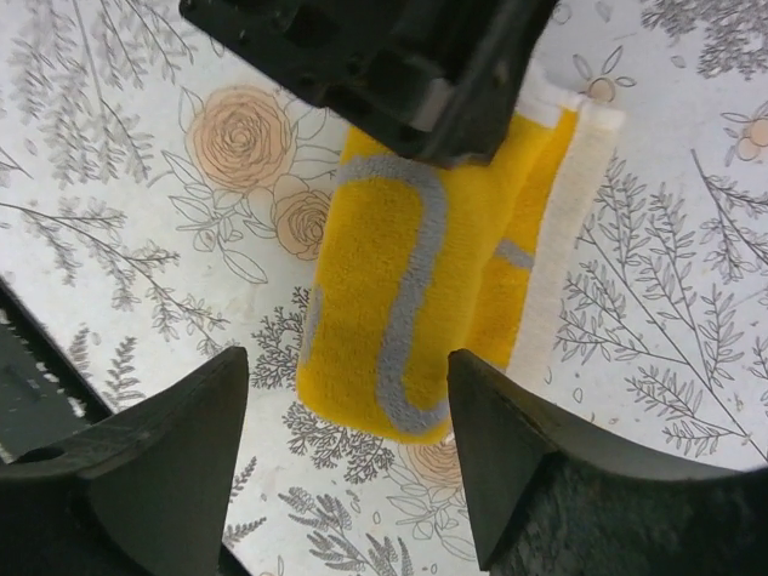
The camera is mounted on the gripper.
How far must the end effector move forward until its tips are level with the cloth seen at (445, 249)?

Close to 2.9 centimeters.

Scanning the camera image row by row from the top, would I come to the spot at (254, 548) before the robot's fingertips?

No.

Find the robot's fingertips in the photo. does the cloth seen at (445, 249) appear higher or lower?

In the photo, the cloth seen at (445, 249) appears higher than the robot's fingertips.

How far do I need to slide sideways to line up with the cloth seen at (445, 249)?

Best guess: 2.9 centimeters right.

